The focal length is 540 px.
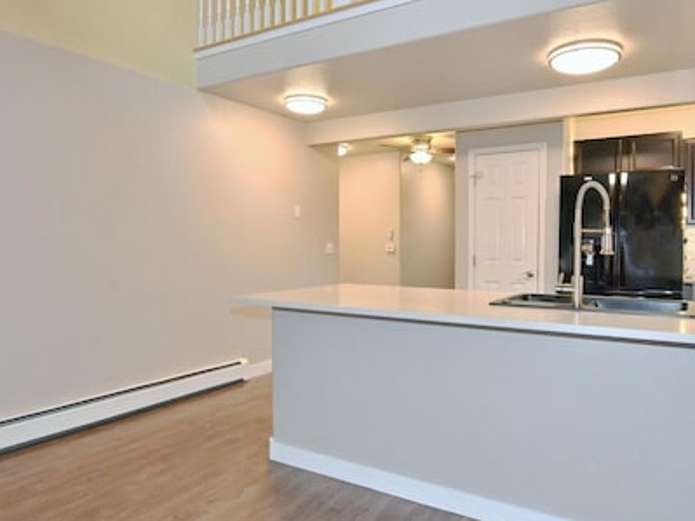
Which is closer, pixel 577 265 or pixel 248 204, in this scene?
pixel 577 265

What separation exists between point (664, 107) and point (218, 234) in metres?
3.62

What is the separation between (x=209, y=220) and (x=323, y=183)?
1.57m

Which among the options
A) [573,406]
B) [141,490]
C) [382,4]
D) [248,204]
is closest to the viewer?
[573,406]

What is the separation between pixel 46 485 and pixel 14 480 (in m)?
0.21

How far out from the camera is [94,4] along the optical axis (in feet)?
12.5

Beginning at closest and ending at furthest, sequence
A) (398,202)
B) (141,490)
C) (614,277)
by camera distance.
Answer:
(141,490) < (614,277) < (398,202)

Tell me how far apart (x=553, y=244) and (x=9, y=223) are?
4046 mm

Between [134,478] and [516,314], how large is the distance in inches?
84.5

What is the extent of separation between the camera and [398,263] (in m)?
7.66

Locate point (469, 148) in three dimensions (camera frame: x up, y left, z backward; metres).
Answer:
(1.07, -1.18, -5.15)

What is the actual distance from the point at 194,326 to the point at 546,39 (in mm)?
3319

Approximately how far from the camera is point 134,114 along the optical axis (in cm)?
402

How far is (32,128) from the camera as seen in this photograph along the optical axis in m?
3.44

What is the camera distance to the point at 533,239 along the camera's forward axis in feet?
15.7

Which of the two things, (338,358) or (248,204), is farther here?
(248,204)

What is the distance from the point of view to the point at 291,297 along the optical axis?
2.87 metres

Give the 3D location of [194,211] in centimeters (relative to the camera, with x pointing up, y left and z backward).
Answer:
(39, 122, -446)

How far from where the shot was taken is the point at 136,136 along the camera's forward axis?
4.03m

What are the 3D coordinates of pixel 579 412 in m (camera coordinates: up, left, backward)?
(-0.60, -0.92, -2.09)

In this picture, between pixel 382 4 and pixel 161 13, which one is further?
pixel 161 13

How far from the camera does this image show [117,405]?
3853 mm

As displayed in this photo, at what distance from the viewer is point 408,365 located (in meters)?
2.55
